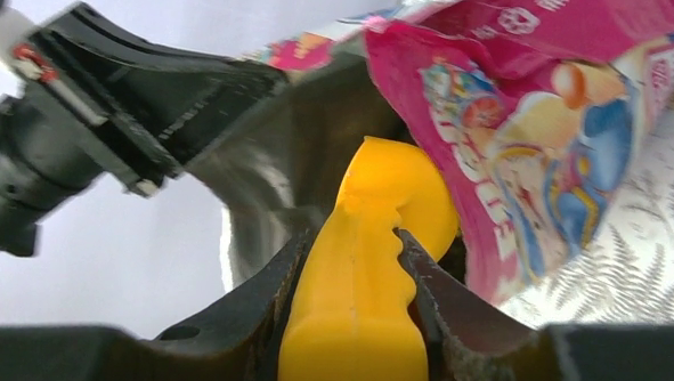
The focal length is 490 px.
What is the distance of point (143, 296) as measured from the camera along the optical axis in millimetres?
802

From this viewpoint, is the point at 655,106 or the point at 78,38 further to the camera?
the point at 655,106

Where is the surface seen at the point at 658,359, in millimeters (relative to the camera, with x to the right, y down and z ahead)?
(21, 11, 32)

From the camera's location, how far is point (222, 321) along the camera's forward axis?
0.080 m

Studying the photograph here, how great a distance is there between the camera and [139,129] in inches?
10.42

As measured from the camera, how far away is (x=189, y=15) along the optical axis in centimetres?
66.8

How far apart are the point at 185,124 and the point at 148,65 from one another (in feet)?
0.126

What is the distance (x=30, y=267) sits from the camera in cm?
71.0

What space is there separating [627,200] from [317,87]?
11.30 inches

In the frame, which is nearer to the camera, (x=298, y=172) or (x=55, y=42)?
(x=55, y=42)

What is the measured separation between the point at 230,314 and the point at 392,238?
0.055m

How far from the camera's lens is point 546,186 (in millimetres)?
251

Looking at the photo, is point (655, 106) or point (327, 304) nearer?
point (327, 304)

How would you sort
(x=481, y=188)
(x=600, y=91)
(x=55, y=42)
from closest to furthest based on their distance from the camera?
(x=481, y=188) → (x=55, y=42) → (x=600, y=91)

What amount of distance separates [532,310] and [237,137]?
339 millimetres

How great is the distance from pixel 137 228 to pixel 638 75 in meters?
0.683

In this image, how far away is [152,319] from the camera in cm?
82.5

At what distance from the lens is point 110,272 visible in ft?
2.500

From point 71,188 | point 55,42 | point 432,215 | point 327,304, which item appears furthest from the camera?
point 71,188

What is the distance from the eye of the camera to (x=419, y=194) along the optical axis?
18.1 centimetres

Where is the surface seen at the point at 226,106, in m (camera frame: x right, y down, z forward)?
(-0.063, -0.048, 0.284)

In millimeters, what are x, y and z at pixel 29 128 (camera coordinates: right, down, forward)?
(-160, -32, 260)

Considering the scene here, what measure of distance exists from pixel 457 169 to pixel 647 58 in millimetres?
181
